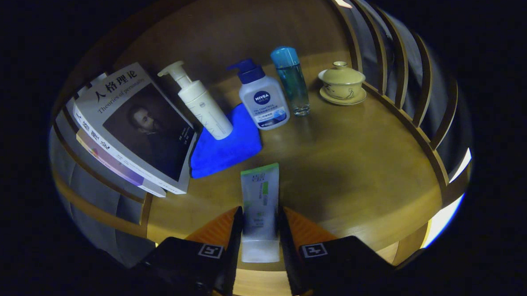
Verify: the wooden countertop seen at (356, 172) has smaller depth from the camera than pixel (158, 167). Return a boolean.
true
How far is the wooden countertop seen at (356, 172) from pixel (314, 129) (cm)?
10.2 cm
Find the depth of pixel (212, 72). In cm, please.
24.6 cm
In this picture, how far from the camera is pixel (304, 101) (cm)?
22.7 cm
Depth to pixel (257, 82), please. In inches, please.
7.0 in
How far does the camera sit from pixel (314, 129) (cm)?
21.9 cm
